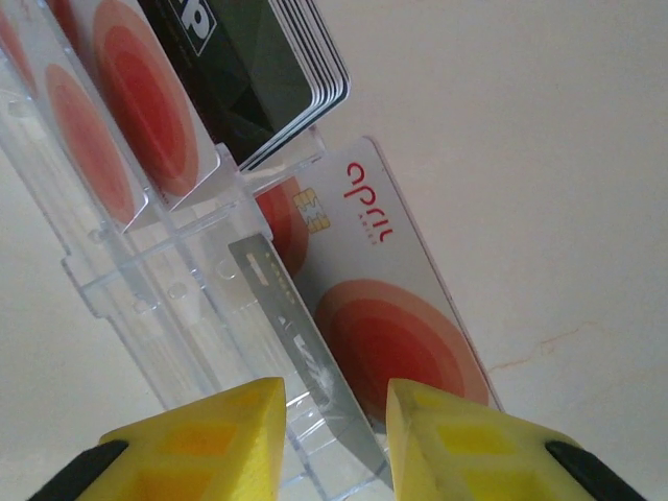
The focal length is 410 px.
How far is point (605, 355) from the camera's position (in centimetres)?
23.3

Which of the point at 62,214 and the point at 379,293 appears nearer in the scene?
the point at 379,293

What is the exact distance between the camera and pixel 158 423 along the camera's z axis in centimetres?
7.0

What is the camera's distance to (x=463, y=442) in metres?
0.073

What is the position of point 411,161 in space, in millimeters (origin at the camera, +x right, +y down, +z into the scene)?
(40, -44, 204)

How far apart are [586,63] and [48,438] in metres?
0.325

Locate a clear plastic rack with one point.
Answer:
(157, 303)

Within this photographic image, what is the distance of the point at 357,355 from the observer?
0.118 metres

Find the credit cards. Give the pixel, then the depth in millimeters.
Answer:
[261, 73], 91 millimeters

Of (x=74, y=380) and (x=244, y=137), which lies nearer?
(x=244, y=137)

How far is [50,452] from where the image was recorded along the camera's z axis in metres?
0.187

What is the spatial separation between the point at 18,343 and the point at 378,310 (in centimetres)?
17.0

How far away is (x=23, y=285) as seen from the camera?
7.04 inches

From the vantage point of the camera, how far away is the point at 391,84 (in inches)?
7.85

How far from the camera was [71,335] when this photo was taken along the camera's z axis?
18.4 cm

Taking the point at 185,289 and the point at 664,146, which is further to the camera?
the point at 664,146

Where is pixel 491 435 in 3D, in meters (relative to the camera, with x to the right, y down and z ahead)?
(0.028, 0.032, 0.071)

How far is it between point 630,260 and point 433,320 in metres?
0.194

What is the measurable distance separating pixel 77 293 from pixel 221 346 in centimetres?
6.8

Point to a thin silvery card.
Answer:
(287, 303)
